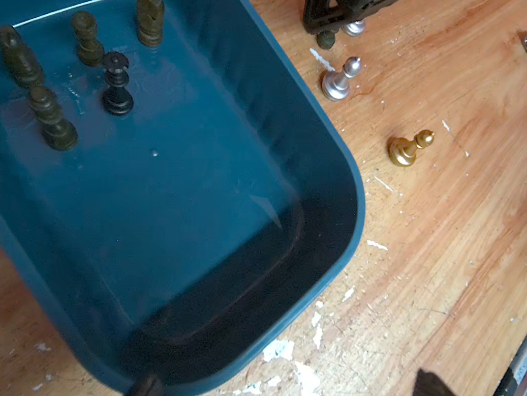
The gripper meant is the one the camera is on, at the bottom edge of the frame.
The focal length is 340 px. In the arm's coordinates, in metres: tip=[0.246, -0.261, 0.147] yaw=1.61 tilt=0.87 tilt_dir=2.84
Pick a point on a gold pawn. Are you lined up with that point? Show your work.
Gold pawn: pixel (402, 148)
Going straight down, the gripper lands at: (233, 365)
Error right in the picture: about 0.153 m
Error up in the picture: about 0.147 m
Picture right, in the arm's axes = (cos(yaw), sin(yaw)) = (cos(1.61), sin(1.61)) = (-0.039, 0.999)
Picture up, in the arm's axes = (-sin(yaw), cos(yaw)) = (-0.999, -0.039)
Move = error right * picture right + error up * picture up = 0.153 * (-0.039, 0.999) + 0.147 * (-0.999, -0.039) = (-0.153, 0.147) m
Target = tip + move = (0.246, -0.261) + (-0.153, 0.147) = (0.093, -0.114) m
Length of the move = sqrt((-0.153)^2 + 0.147^2) = 0.212 m
Lined up (within 0.02 m)? 0.212 >= 0.02, so no
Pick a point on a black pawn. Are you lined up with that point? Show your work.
Black pawn: pixel (118, 102)
Going straight down, the gripper lands at: (233, 365)
Error right in the picture: about -0.069 m
Error up in the picture: about 0.140 m
Picture right, in the arm's axes = (cos(yaw), sin(yaw)) = (cos(1.61), sin(1.61)) = (-0.039, 0.999)
Picture up, in the arm's axes = (-sin(yaw), cos(yaw)) = (-0.999, -0.039)
Move = error right * picture right + error up * picture up = -0.069 * (-0.039, 0.999) + 0.140 * (-0.999, -0.039) = (-0.137, -0.074) m
Target = tip + move = (0.246, -0.261) + (-0.137, -0.074) = (0.109, -0.335) m
Length of the move = sqrt((-0.137)^2 + (-0.074)^2) = 0.156 m
Lined up (within 0.02 m)? 0.156 >= 0.02, so no
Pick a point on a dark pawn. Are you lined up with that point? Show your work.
Dark pawn: pixel (60, 136)
Going straight down, the gripper lands at: (233, 365)
Error right in the picture: about -0.096 m
Error up in the picture: about 0.113 m
Picture right, in the arm's axes = (cos(yaw), sin(yaw)) = (cos(1.61), sin(1.61)) = (-0.039, 0.999)
Picture up, in the arm's axes = (-sin(yaw), cos(yaw)) = (-0.999, -0.039)
Move = error right * picture right + error up * picture up = -0.096 * (-0.039, 0.999) + 0.113 * (-0.999, -0.039) = (-0.109, -0.100) m
Target = tip + move = (0.246, -0.261) + (-0.109, -0.100) = (0.137, -0.361) m
Length of the move = sqrt((-0.109)^2 + (-0.100)^2) = 0.148 m
Lined up (within 0.02 m)? 0.148 >= 0.02, so no
